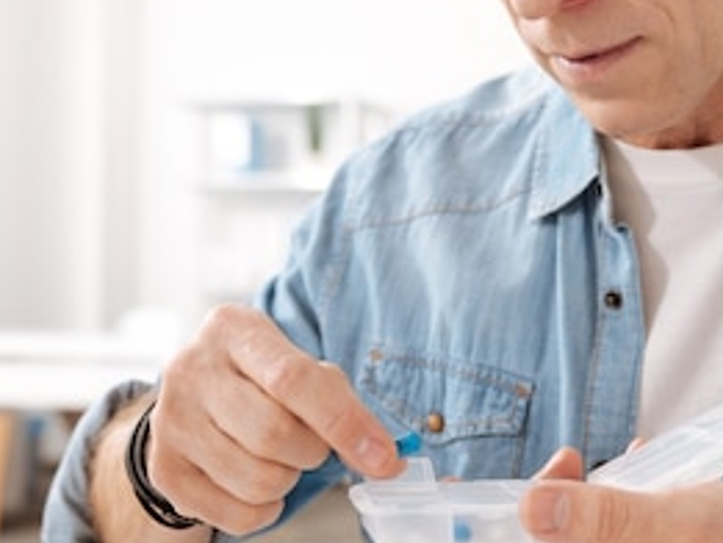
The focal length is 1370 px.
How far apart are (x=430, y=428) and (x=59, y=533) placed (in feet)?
1.04

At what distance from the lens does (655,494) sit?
0.68 m

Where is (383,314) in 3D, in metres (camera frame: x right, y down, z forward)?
(0.02, 0.04, 1.23)

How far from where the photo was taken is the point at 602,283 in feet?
3.73

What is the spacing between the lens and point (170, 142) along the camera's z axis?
253 inches

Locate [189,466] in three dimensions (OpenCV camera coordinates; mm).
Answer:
(-115, 131, 926)

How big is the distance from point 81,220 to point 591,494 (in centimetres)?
587

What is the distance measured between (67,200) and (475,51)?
6.66 feet

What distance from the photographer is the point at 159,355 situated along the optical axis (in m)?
4.70

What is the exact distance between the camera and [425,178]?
1261 millimetres

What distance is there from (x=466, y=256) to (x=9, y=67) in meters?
5.41

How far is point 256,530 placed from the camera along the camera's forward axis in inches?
39.1

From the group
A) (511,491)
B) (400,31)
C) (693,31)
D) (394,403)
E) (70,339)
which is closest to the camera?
(511,491)

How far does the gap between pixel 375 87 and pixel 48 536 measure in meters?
5.00

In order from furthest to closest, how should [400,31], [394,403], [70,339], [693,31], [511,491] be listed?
[400,31]
[70,339]
[394,403]
[693,31]
[511,491]

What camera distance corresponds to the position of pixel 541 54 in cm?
104

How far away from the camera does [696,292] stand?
113 centimetres

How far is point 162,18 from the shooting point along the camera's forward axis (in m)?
6.41

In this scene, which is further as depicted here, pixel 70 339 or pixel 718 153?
pixel 70 339

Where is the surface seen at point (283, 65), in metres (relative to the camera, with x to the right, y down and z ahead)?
(-0.35, -0.93, 6.18)

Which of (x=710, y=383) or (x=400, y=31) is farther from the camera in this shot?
(x=400, y=31)

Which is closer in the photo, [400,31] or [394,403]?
[394,403]

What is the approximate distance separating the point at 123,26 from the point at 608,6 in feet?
18.5
